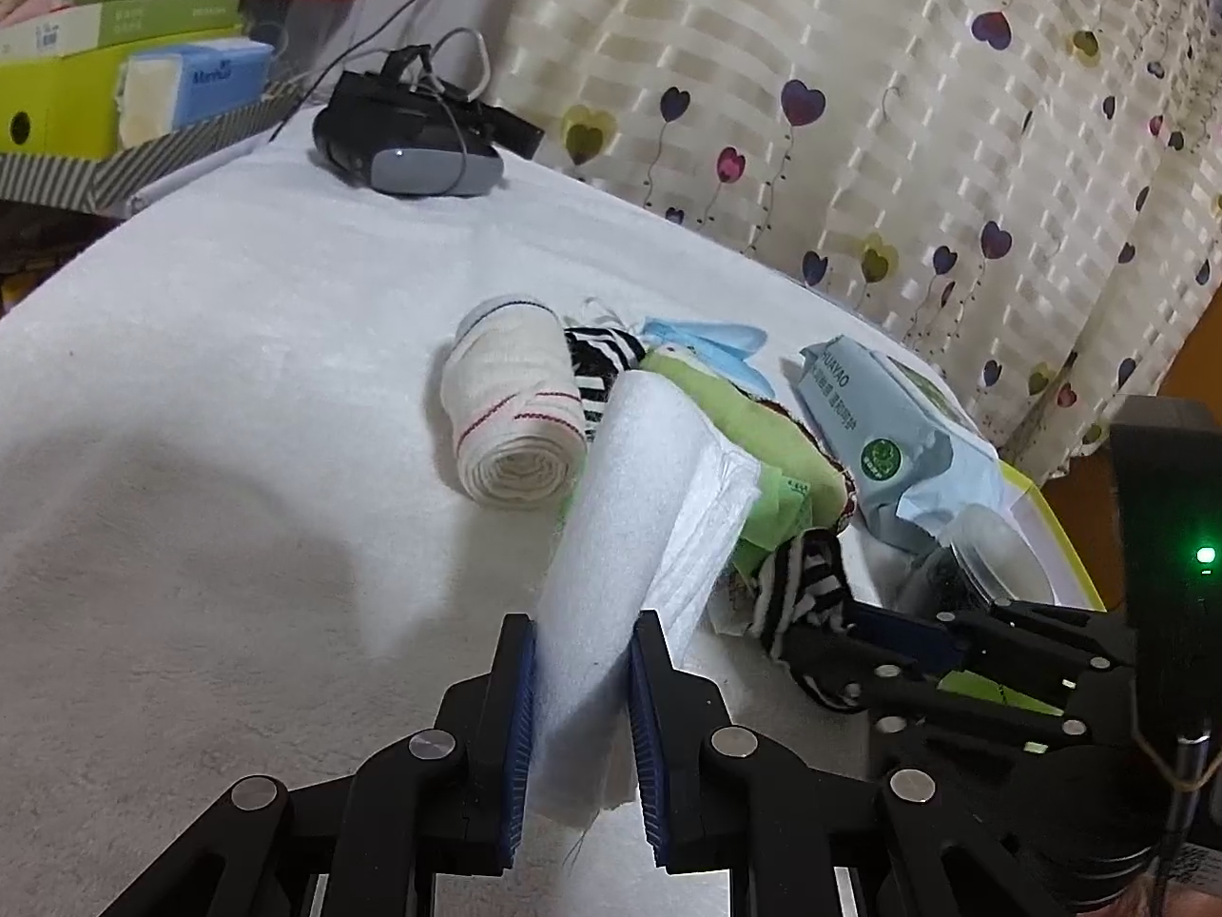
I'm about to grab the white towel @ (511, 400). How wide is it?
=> 4.3 centimeters
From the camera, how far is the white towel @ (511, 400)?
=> 18.1 centimeters
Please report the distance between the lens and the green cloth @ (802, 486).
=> 21.6 centimeters
